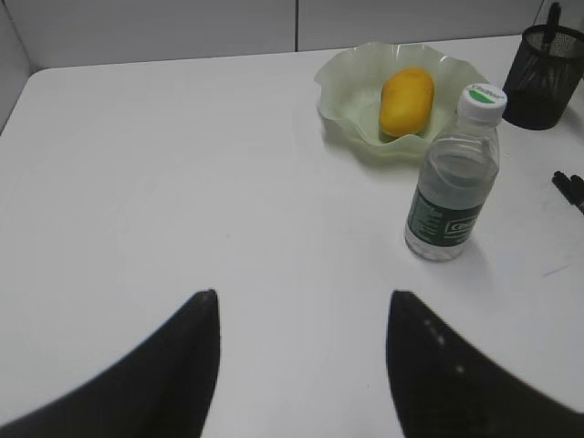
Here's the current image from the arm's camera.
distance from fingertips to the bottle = 27.0 centimetres
